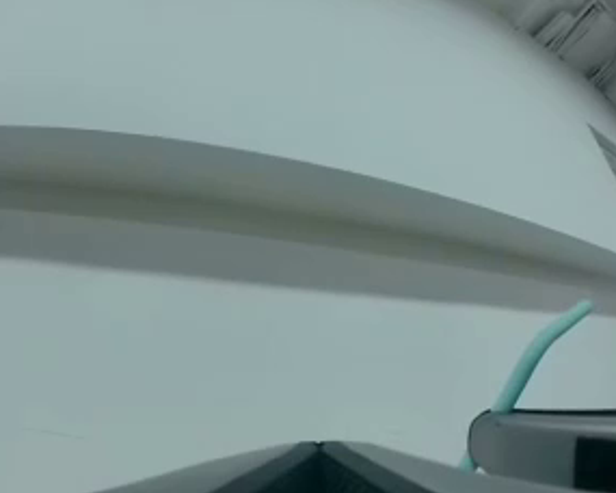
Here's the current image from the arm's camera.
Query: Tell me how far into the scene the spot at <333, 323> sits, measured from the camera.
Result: roughly 57.5 centimeters
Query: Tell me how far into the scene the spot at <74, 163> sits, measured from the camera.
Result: roughly 47.7 centimeters
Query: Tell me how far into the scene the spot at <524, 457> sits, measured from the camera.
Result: roughly 9.8 centimeters
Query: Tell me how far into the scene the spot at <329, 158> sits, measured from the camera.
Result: roughly 53.0 centimeters
